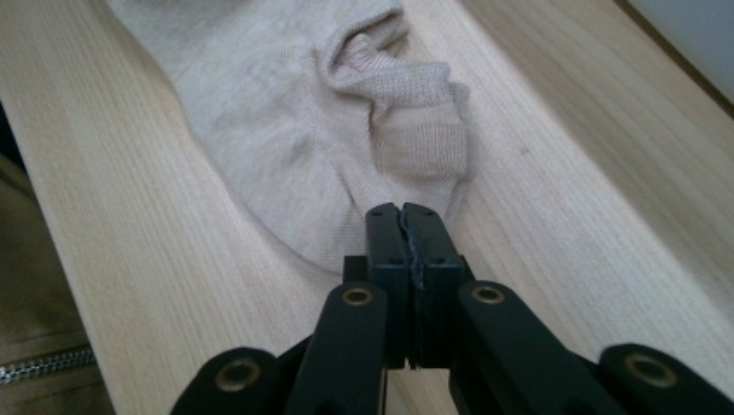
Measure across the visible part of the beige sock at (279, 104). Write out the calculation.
Physical span ~ 8.7 cm
Endpoints: (207, 152), (403, 24)
Apparent span = sqrt((403 - 207)**2 + (152 - 24)**2) = 234 px
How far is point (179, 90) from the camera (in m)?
0.145
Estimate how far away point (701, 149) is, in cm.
12.1
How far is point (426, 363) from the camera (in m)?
0.068
